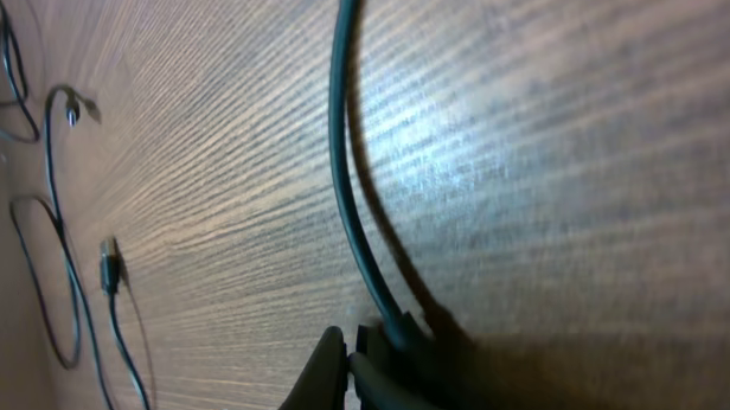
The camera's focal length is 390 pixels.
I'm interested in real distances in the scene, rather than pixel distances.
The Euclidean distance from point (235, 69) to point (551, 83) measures 9.8 cm.
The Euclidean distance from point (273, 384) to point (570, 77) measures 12.7 cm.
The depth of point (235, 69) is 12.5 cm.
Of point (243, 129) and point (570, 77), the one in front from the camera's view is point (570, 77).
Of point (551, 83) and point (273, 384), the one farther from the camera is point (273, 384).
